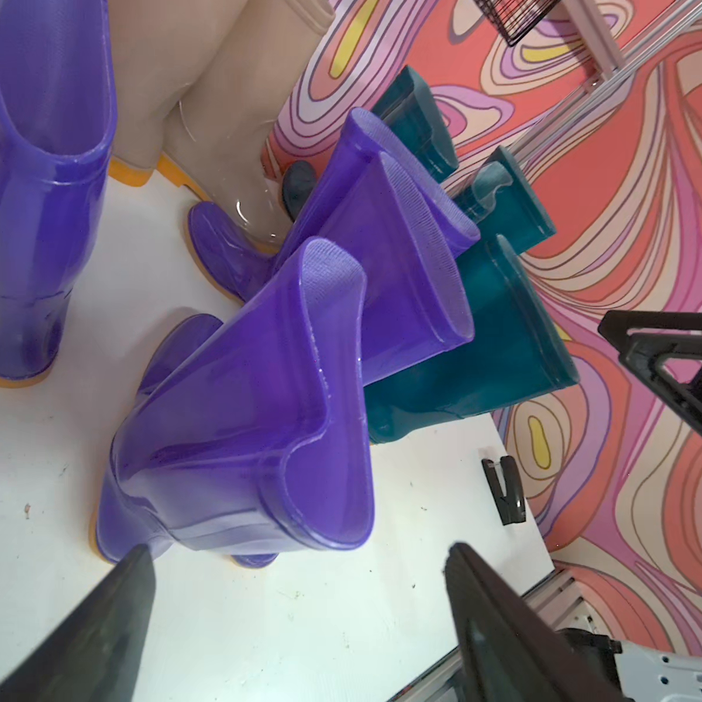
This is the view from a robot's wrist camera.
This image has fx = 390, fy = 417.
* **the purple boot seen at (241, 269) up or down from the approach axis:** Down.
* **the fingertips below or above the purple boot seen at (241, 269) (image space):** Below.
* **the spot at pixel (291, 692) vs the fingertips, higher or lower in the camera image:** Lower.
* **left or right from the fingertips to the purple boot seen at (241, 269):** Left.
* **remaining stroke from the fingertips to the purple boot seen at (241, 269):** 410mm.
